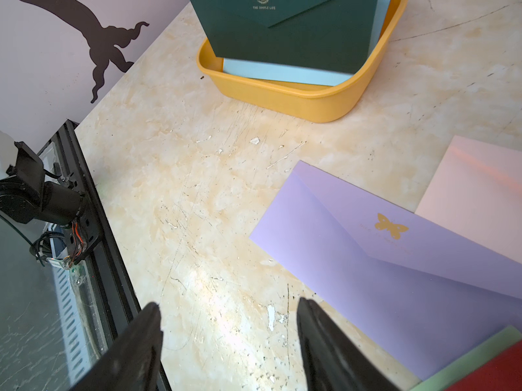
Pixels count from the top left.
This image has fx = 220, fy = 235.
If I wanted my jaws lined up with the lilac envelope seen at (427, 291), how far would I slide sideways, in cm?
16.6 cm to the right
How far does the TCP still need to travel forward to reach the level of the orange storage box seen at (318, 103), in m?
0.190 m
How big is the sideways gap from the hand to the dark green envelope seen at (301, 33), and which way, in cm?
7.9 cm to the right
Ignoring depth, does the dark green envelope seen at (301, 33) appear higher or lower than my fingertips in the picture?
higher
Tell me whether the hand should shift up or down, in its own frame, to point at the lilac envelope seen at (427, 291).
down
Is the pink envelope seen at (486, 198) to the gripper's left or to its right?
right
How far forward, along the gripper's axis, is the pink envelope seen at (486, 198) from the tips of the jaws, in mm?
105 mm
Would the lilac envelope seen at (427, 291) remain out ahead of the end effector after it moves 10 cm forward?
no
